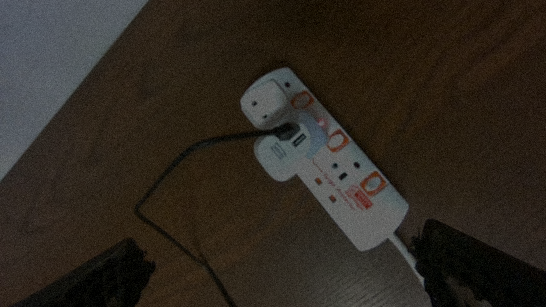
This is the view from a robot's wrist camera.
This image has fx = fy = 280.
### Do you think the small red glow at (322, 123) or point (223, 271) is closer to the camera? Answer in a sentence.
Pretty sure it's the small red glow at (322, 123).

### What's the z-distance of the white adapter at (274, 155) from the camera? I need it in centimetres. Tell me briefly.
26.5cm.

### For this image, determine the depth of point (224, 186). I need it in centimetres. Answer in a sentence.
Its depth is about 34.3cm.

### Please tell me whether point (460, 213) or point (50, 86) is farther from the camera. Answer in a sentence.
Point (50, 86), it's more distant.

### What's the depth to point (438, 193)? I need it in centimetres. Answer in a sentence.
The depth is 27.0cm.

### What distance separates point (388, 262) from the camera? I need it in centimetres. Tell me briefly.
About 28.4cm.

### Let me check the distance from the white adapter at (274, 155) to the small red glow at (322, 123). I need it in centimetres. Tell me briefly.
Around 6.0cm, point to point.

